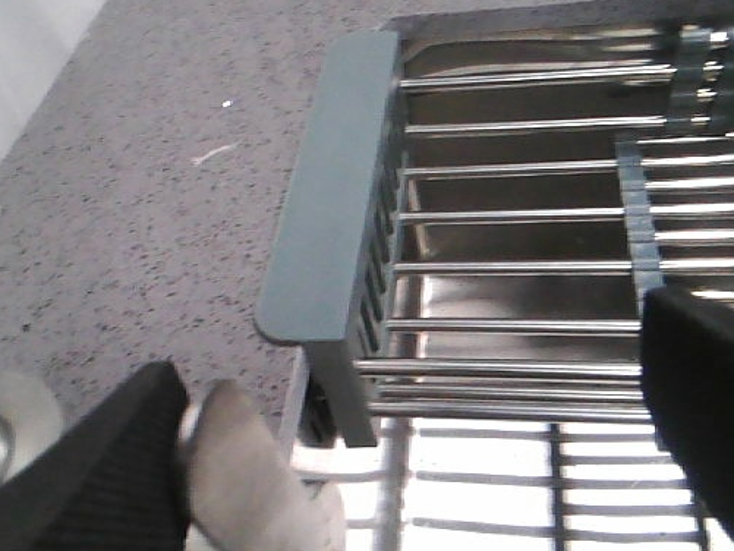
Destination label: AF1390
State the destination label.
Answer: AF1390
Please compare point (135, 115) and the drying rack at (334, 186) and say which is nearer to the camera. Tell me briefly.
Answer: The drying rack at (334, 186) is the nearer one.
need distance point (22, 452) to the drying rack at (334, 186)
Measure in cm. Tell me briefly.
Answer: Looks like 15.8 cm.
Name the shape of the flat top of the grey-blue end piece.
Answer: A long rectangle with rounded corners
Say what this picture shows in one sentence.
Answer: A metal rack with thin parallel bars and a grey-blue end piece sits over a shiny metal surface beside a speckled grey countertop.
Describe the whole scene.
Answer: A rack made of shiny metal bars with grey-blue plastic parts stands next to a speckled grey countertop. Beneath the bars is a reflective metal surface, very bright near the bottom of the picture. Dark, blurry shapes and a pale rounded object intrude at the lower edges.
